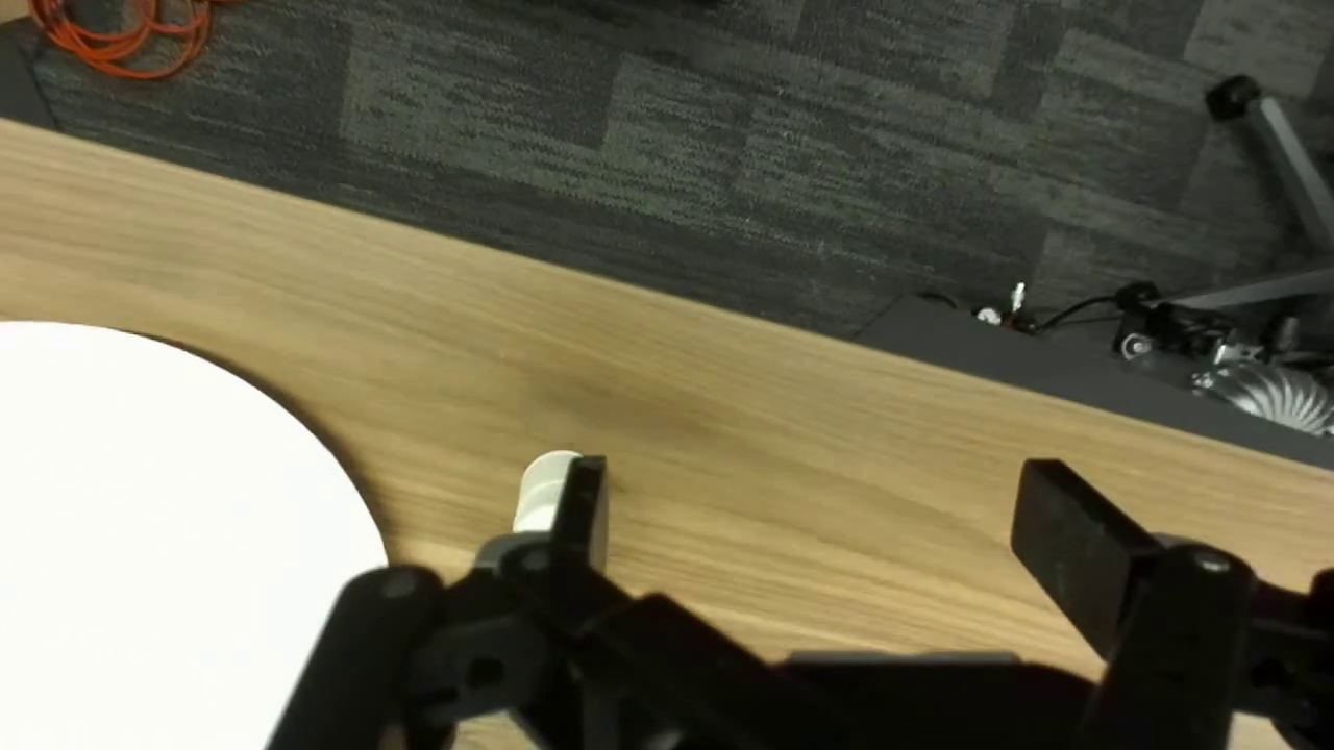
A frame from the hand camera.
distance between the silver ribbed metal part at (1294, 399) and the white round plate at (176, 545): 94.9 centimeters
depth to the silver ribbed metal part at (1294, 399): 77.1 centimeters
